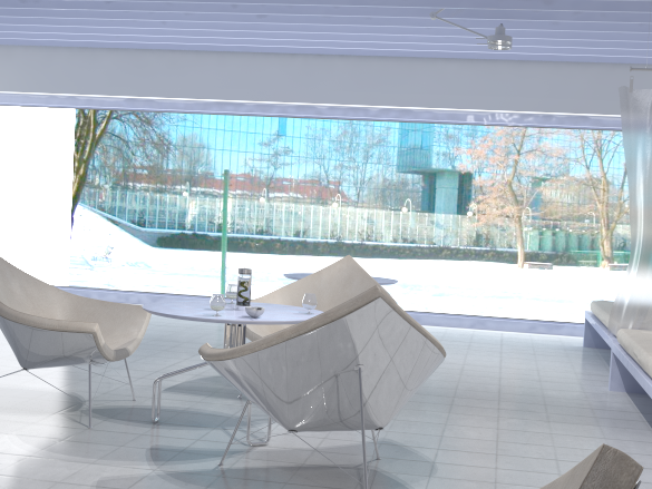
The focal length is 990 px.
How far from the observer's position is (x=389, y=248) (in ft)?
35.8

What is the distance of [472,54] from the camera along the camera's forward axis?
8915mm

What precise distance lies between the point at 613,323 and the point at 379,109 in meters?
3.83

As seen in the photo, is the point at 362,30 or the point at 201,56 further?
the point at 201,56

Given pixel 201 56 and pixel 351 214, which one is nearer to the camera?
pixel 201 56

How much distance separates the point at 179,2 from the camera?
7.57 metres

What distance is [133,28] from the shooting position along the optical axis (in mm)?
8749

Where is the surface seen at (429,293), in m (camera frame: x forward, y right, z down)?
(10.83, 1.14, 0.54)

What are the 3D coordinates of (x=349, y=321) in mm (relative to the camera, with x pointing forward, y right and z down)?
(3239, 77, 253)

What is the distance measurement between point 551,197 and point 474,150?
97 cm

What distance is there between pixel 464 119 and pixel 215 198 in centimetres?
337

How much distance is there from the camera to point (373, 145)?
35.8 ft

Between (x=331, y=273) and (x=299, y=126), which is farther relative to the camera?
(x=299, y=126)

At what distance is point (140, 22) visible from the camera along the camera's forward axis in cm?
837

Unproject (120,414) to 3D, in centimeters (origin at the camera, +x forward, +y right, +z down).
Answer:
(459, -95, 79)

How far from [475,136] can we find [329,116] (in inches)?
82.5

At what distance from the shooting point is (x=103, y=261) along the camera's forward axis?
11.5m

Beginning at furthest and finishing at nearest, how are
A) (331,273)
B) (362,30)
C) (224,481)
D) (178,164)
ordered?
(178,164), (362,30), (331,273), (224,481)

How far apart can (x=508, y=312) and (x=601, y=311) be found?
11.5ft

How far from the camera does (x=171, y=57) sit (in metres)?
9.45

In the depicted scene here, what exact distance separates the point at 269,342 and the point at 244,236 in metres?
7.95

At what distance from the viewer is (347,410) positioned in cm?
346

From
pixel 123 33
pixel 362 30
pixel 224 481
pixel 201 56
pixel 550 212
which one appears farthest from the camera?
pixel 550 212
